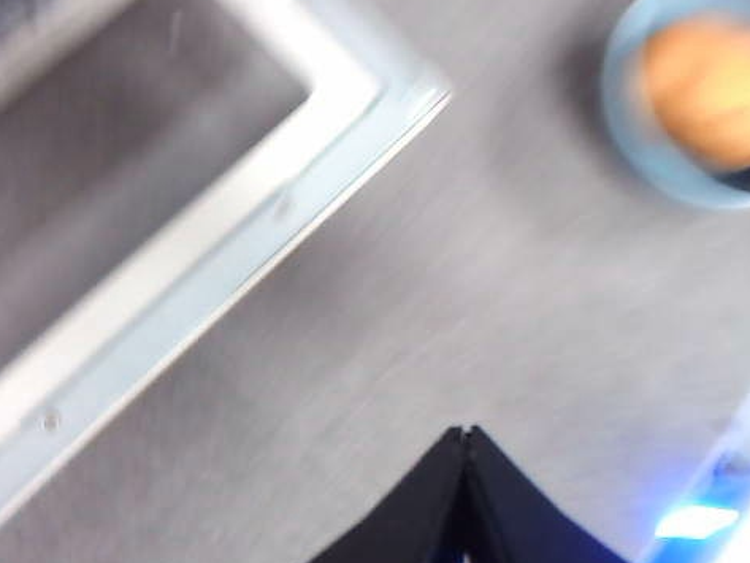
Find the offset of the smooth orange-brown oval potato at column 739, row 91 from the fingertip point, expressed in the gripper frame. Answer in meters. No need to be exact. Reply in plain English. Approximately 0.13 m to the right, 0.05 m up and 0.25 m forward.
